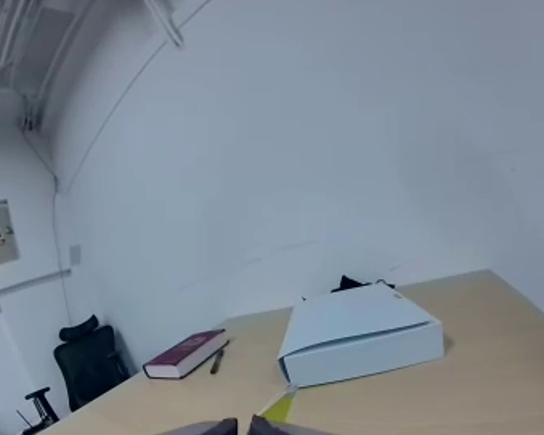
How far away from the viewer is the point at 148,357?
4.454 feet

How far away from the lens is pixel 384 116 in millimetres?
714

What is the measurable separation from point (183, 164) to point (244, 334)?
0.779 m

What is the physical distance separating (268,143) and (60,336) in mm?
1965

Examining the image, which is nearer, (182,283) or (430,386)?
(430,386)

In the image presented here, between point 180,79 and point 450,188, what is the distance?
1.115m

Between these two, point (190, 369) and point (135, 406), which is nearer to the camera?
point (135, 406)

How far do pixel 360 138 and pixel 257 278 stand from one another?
1.972ft

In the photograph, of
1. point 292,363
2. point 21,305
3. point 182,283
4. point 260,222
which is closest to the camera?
point 292,363

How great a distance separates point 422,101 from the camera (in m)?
0.663

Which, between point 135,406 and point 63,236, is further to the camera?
point 63,236

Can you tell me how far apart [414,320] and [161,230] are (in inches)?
45.53

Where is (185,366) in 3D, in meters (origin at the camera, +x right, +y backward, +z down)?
(-0.210, -0.484, 0.351)

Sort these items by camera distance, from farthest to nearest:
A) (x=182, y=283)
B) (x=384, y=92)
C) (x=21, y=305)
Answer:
(x=21, y=305), (x=182, y=283), (x=384, y=92)

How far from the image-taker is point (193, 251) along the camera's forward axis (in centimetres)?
107.4

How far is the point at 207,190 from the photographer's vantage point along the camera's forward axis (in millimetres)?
1016

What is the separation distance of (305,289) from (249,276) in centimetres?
23.8

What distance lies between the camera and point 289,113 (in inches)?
33.29

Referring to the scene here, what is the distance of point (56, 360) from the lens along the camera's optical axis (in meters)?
1.165

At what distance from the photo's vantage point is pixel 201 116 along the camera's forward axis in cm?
101.6

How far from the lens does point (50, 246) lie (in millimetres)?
1592

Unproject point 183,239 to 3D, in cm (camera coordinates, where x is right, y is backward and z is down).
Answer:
(-41.1, -110.0, 9.1)

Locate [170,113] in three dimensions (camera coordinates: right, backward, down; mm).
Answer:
(-445, -1097, -502)
